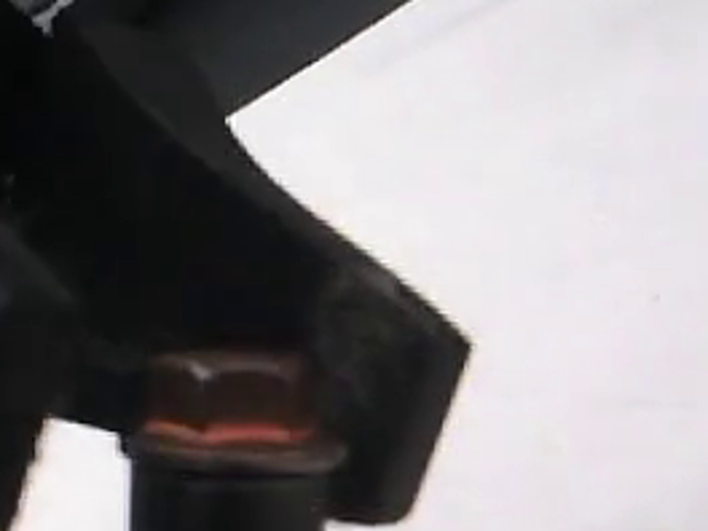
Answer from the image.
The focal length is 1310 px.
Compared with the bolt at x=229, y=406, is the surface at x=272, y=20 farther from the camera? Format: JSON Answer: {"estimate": true}
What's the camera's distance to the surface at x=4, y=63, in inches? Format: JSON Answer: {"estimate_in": 6.8}
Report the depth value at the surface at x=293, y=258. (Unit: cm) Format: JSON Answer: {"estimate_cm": 13.4}
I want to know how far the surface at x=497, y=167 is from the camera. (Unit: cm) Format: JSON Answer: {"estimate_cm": 57.7}
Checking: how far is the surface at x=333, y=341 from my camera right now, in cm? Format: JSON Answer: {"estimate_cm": 12.9}
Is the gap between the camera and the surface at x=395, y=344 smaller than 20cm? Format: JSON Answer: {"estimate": true}
